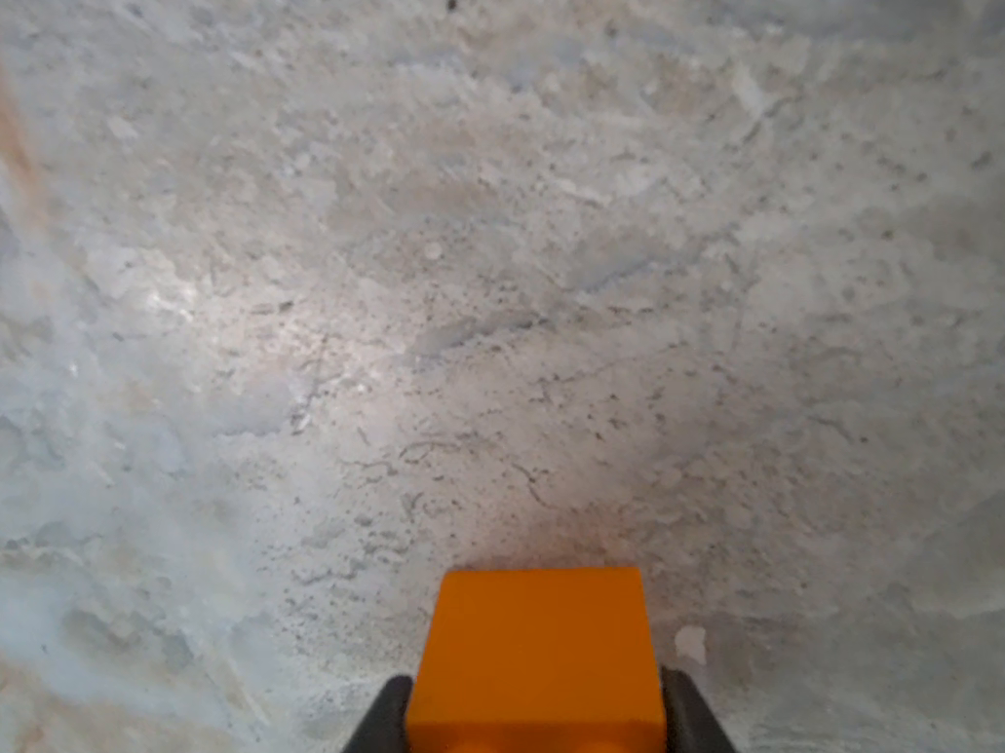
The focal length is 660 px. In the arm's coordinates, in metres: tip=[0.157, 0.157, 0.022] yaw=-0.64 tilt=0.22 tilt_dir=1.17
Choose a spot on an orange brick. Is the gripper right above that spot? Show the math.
Orange brick: pixel (538, 651)
Where the gripper would land: (533, 705)
Error right in the picture ≈ 0.001 m
Error up in the picture ≈ 0.011 m
Picture right, in the arm's axes = (cos(yaw), sin(yaw)) = (cos(-0.64), sin(-0.64)) = (0.802, -0.597)
Picture up, in the arm's axes = (-sin(yaw), cos(yaw)) = (0.597, 0.802)
Move = error right × picture right + error up × picture up = 0.001 × (0.802, -0.597) + 0.011 × (0.597, 0.802) = (0.007, 0.008) m
New position = tip + move = (0.157, 0.157) + (0.007, 0.008) = (0.164, 0.165) m
Length of the move = √(0.007² + 0.008²) = 0.011 m
Lined up (within 0.02 m)? 0.011 < 0.02, so yes
